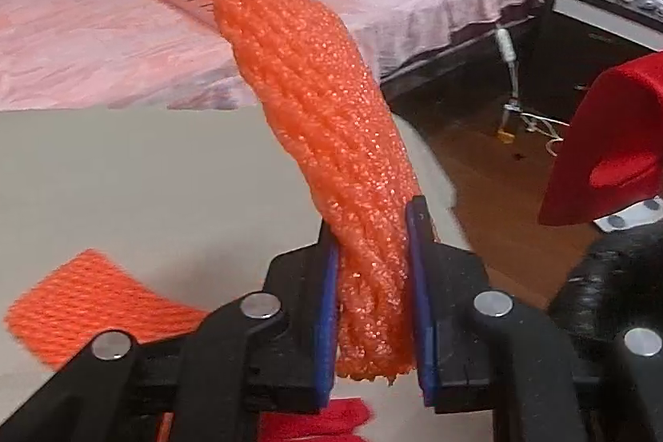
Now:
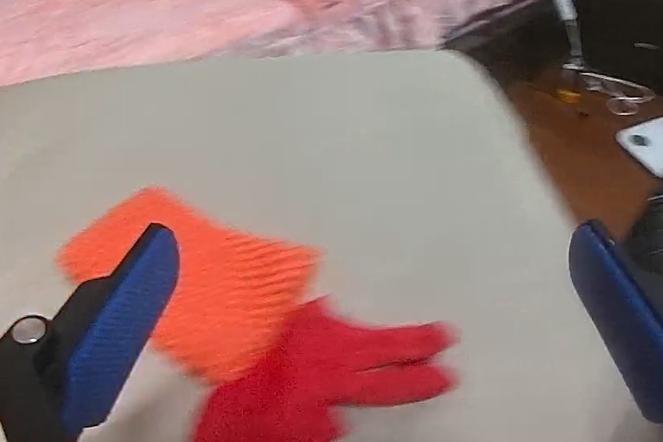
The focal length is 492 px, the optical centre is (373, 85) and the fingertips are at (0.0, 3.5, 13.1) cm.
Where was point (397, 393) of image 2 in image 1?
out of view
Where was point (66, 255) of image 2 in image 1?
[15, 314]
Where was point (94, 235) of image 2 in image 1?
[40, 296]
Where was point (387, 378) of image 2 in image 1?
out of view
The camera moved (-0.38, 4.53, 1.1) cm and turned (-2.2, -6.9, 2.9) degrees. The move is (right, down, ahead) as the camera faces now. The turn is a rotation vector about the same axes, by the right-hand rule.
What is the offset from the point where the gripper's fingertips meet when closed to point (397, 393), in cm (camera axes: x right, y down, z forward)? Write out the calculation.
In image 1: out of view, so can't triangulate
Depth ≈ 21.0 cm
Right of the camera ≈ 1.2 cm
Down from the camera ≈ 15.4 cm
From the fingertips = (right, down, depth) − fingertips = (1.2, 15.4, 21.0) − (0.0, 3.5, 13.1) = (1.2, 11.9, 7.9) cm
Between the fingers? no
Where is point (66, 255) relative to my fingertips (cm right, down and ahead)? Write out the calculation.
In image 1: (15, 314)
Lens distortion: too large to triangulate
Depth ≈ 25.4 cm
Right of the camera ≈ -19.5 cm
Down from the camera ≈ 10.8 cm
From the fingertips = (right, down, depth) − fingertips = (-19.5, 10.8, 25.4) − (0.0, 3.5, 13.1) = (-19.5, 7.3, 12.3) cm
Between the fingers? no
